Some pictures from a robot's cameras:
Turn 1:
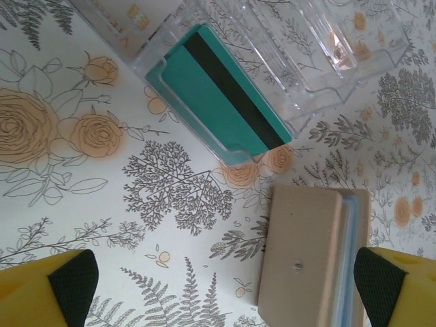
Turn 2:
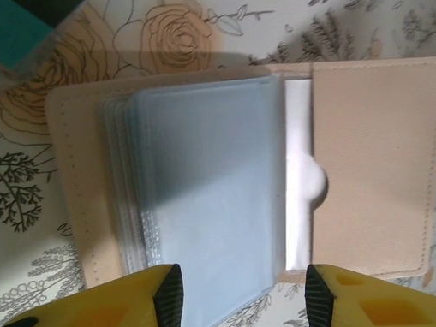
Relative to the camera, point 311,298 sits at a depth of 0.087 m.
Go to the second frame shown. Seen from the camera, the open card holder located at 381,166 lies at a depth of 0.140 m.
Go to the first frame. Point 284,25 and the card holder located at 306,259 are 0.198 m apart.
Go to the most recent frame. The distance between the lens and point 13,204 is 0.097 m.
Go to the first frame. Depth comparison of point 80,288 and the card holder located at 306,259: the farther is the card holder located at 306,259.
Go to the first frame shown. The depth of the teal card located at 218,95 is 0.164 m.
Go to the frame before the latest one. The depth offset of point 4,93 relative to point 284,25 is -0.101 m.
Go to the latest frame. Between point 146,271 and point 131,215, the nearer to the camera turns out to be point 146,271.
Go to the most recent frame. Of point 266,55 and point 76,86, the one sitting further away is point 266,55.
